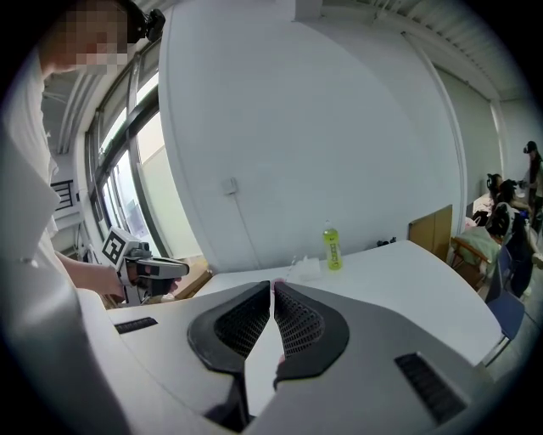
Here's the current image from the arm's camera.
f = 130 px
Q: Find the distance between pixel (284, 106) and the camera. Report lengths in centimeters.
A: 52.5
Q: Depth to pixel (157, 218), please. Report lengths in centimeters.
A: 111.6
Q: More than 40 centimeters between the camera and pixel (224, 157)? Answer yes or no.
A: Yes
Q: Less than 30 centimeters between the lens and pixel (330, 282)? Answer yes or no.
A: No
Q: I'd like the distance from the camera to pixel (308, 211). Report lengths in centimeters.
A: 65.1
